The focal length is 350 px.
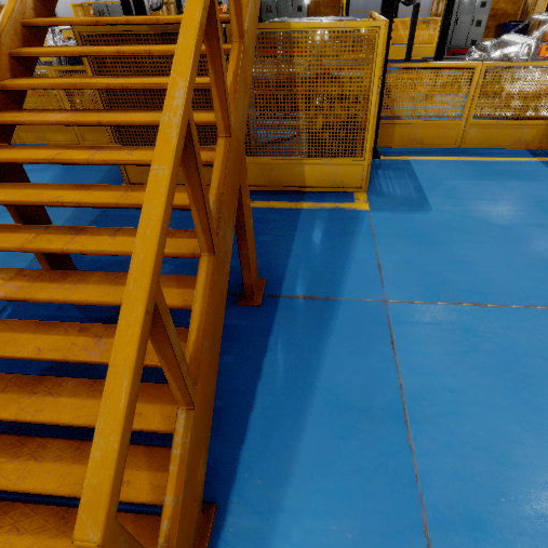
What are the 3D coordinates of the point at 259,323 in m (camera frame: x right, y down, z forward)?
(-0.13, 0.48, 3.44)

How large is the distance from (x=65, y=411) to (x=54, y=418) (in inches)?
2.4

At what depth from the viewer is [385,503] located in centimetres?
221

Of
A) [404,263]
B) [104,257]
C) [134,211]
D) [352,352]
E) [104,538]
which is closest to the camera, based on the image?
[104,538]

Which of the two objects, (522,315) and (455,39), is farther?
(455,39)

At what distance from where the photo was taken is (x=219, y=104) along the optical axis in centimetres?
234

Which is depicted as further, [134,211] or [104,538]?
[134,211]

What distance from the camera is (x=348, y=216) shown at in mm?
4884

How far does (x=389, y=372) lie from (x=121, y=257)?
11.1ft

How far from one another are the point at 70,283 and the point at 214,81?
169cm

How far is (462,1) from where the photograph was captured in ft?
46.9

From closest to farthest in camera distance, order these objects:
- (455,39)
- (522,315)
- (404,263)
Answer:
(522,315), (404,263), (455,39)

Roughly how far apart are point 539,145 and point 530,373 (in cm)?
583

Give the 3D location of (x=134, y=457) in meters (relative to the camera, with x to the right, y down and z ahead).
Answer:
(-0.83, 1.09, 2.15)

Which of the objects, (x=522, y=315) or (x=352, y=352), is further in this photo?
(x=522, y=315)

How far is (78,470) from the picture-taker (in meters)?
2.12

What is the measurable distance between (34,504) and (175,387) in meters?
1.25

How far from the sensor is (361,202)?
5.18 m

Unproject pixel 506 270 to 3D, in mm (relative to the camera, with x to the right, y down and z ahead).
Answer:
(2665, -42, 3819)

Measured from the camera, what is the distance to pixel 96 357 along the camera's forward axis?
2238 millimetres

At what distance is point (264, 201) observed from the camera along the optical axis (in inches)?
211

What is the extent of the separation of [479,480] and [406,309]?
1565mm

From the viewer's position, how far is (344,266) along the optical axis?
404 centimetres
